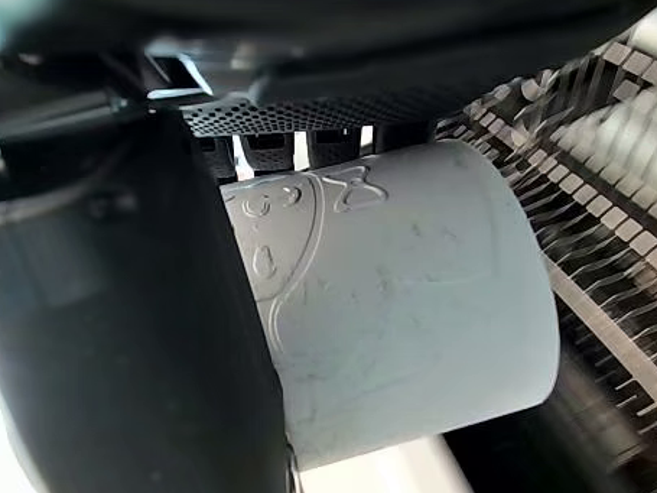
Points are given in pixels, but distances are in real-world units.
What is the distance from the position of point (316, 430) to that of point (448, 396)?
28 mm

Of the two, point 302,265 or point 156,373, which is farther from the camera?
point 302,265

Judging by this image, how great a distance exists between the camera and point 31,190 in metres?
0.044

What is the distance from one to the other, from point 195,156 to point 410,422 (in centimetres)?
6.8

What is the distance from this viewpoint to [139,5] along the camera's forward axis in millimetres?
41

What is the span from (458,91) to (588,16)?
21 millimetres

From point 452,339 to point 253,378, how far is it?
0.044 m

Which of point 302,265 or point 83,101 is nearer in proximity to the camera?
point 83,101

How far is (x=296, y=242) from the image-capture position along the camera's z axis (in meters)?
0.090

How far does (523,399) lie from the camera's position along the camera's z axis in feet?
0.307

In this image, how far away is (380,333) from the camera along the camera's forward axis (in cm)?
8.8

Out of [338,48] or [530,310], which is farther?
[530,310]

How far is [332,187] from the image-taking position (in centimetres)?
9.6

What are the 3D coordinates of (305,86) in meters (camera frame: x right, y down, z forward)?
(-0.003, -0.019, 0.053)

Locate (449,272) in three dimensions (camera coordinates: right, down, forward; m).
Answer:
(0.024, 0.005, 0.091)

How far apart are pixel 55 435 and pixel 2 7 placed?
0.046 meters

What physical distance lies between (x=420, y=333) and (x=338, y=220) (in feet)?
0.093

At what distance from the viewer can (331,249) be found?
9.0 cm

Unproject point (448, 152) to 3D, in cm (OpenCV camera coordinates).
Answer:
(2.7, -2.1, 10.2)

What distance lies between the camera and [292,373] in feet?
0.275

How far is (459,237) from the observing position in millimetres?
92
